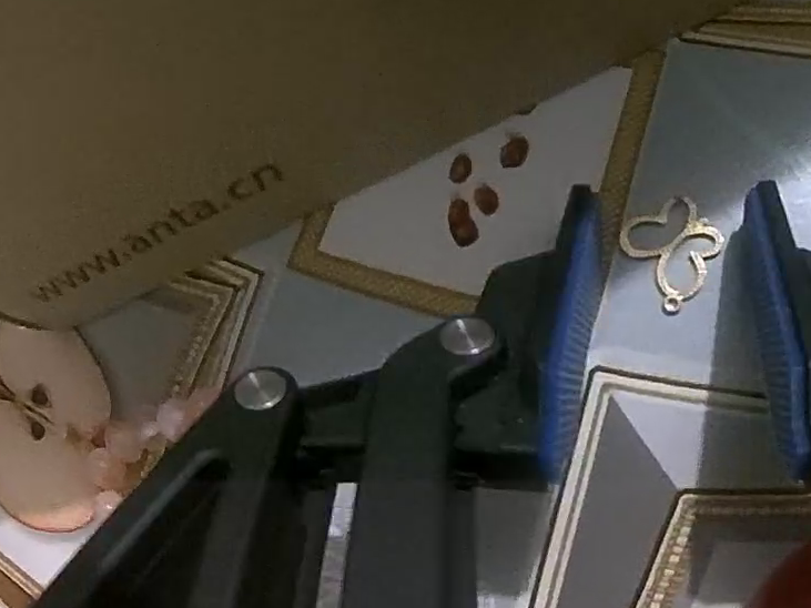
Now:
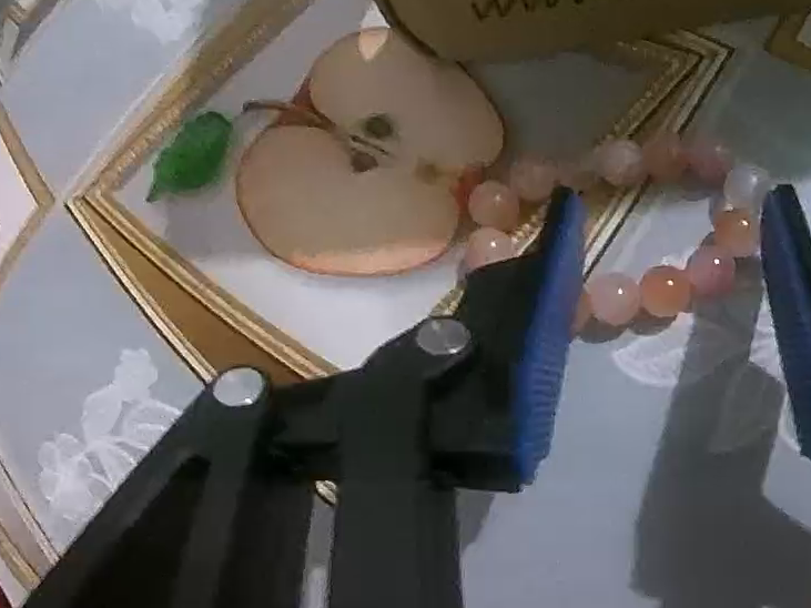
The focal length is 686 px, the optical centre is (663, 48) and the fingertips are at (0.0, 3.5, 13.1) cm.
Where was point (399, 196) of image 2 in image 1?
[62, 460]
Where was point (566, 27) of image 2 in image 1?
[126, 279]
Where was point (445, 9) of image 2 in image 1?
[18, 300]
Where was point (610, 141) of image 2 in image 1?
[172, 397]
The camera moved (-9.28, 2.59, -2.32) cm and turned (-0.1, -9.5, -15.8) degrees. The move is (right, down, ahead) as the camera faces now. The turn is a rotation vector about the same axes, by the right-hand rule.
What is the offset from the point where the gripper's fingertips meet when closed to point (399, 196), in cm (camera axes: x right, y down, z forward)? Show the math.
Same point in image 1: (62, 460)
Lens distortion: too large to triangulate
Estimated depth ~ 14.1 cm
Right of the camera ~ -5.8 cm
Down from the camera ~ 3.3 cm
From the fingertips = (right, down, depth) - fingertips = (-5.8, 3.3, 14.1) - (0.0, 3.5, 13.1) = (-5.8, -0.2, 1.0) cm
Is that point where the fingertips would close? no
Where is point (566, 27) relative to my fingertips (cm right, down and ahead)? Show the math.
Same point in image 1: (126, 279)
Lens distortion: too large to triangulate
Estimated depth ~ 15.4 cm
Right of the camera = (x - centre x) * depth / focal length = (566 - 663) * 15.4 / 686 = -2.2 cm
Down from the camera = (y - centre y) * depth / focal length = (27 - 48) * 15.4 / 686 = -0.5 cm
From the fingertips = (right, down, depth) - fingertips = (-2.2, -0.5, 15.4) - (0.0, 3.5, 13.1) = (-2.2, -4.0, 2.3) cm
Is that point where the fingertips would close? no
